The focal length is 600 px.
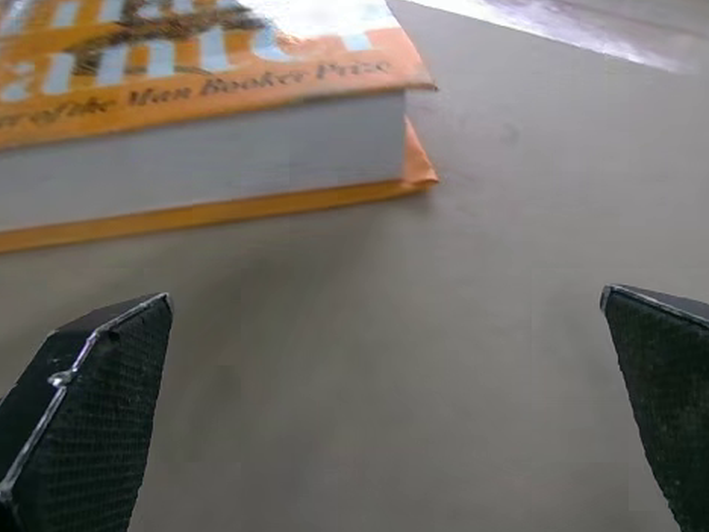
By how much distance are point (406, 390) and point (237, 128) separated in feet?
0.222

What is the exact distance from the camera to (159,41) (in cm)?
15.2

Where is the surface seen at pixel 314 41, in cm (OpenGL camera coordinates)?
(-1.0, 5.6, -14.7)

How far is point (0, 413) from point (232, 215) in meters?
0.089

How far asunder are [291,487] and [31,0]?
0.169 m

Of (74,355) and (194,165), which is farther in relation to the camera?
(194,165)

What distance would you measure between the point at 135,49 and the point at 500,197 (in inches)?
3.98

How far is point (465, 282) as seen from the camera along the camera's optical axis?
0.425 ft

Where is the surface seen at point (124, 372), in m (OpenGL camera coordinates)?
(-0.031, -0.014, -0.080)

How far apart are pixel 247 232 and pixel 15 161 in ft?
0.174

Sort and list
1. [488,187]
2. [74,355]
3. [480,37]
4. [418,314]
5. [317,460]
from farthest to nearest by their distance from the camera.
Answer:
1. [480,37]
2. [488,187]
3. [418,314]
4. [317,460]
5. [74,355]

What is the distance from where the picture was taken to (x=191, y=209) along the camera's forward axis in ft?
0.471

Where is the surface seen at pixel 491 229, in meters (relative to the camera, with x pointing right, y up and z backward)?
(0.032, 0.009, -0.142)

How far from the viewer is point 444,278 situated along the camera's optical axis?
0.131 metres

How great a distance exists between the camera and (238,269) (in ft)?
0.437

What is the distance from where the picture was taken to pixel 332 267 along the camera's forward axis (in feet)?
0.438

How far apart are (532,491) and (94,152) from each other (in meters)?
0.109

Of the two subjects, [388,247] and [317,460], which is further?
[388,247]

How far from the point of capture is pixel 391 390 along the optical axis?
4.34 inches

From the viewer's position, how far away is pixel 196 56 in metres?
0.145

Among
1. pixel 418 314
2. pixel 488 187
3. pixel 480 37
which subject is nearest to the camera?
pixel 418 314

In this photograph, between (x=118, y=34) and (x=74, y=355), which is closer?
(x=74, y=355)

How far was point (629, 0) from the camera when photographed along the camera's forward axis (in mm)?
234
